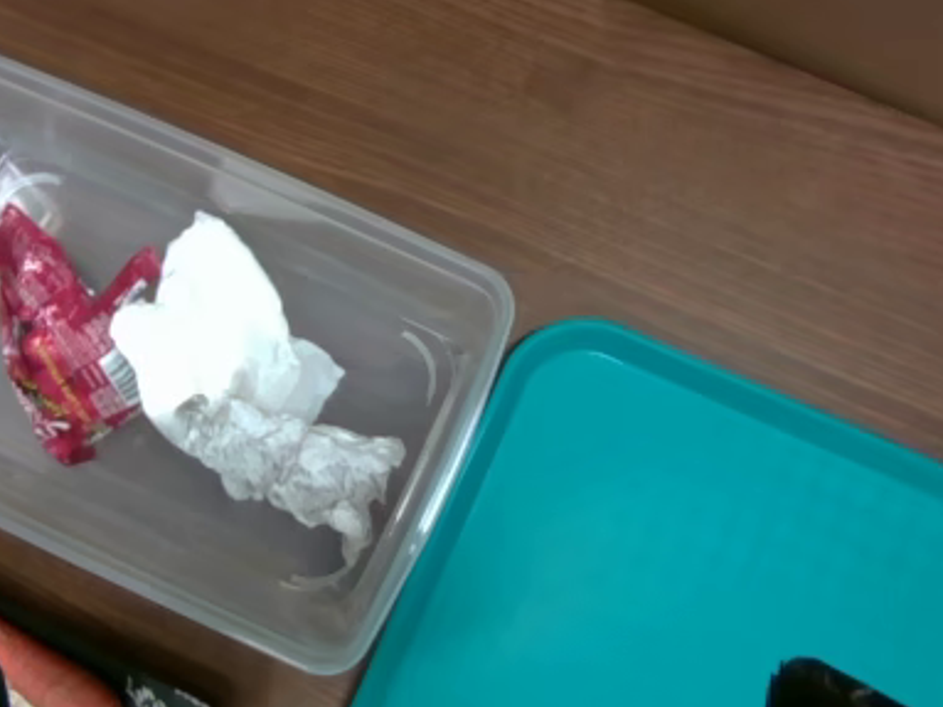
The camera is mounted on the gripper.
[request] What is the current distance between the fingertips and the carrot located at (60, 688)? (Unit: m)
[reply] 0.361
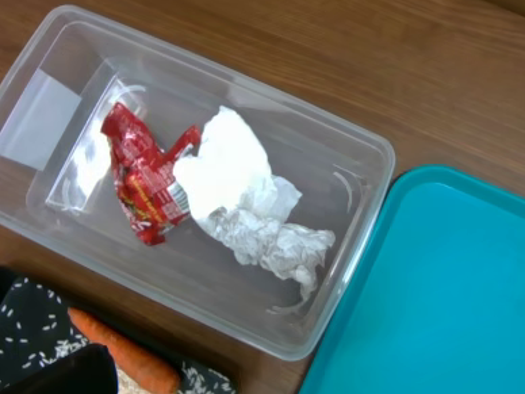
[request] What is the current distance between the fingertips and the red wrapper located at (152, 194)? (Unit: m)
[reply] 0.356
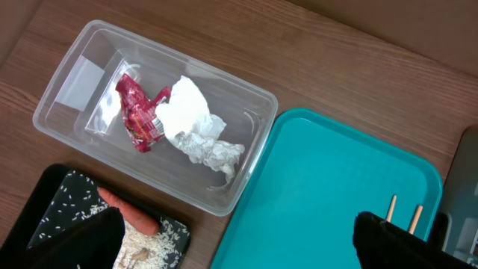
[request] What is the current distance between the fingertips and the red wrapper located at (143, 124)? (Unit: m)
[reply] 0.356
